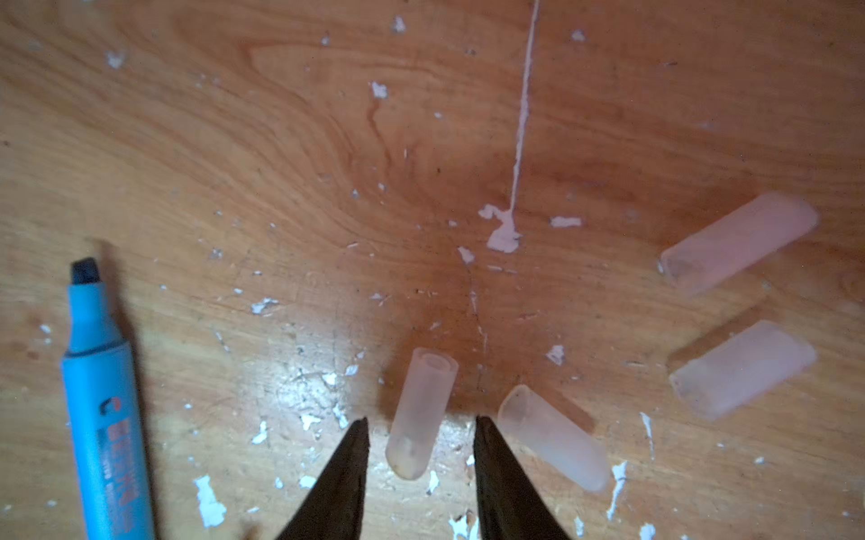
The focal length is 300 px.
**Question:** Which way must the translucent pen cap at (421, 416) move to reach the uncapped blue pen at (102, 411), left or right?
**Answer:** left

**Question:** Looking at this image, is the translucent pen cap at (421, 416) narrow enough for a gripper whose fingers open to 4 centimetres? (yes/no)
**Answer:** yes

